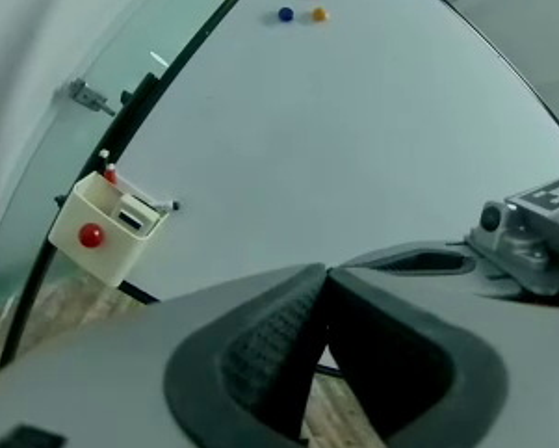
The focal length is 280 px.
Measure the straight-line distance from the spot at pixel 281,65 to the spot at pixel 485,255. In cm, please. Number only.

42.1

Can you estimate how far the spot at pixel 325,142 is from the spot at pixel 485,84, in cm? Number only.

46.6

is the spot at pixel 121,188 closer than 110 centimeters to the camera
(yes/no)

Yes

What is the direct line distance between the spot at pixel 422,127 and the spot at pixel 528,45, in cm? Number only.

310.5

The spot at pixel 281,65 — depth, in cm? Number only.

42.9

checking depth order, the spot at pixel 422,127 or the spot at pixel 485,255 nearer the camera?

spot at pixel 485,255

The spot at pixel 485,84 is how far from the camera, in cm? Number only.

51.5

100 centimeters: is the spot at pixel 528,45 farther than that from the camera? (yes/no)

Yes

